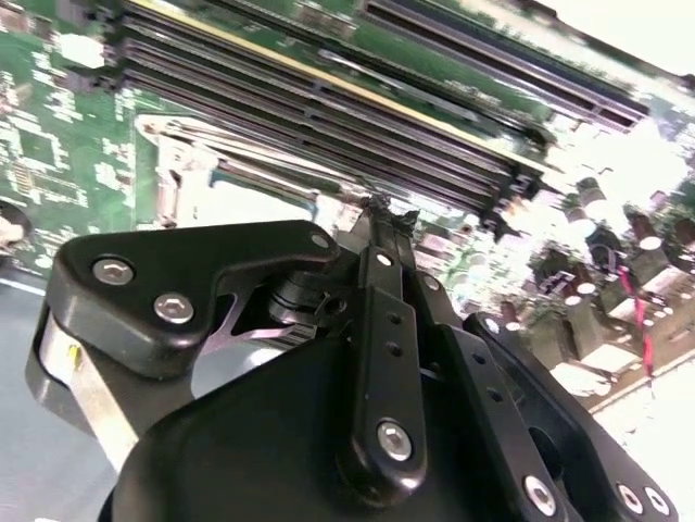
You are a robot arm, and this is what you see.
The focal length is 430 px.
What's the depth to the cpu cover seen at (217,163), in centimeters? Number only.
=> 15.9
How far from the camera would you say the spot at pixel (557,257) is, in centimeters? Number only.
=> 17.3
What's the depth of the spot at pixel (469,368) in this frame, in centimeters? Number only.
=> 8.6
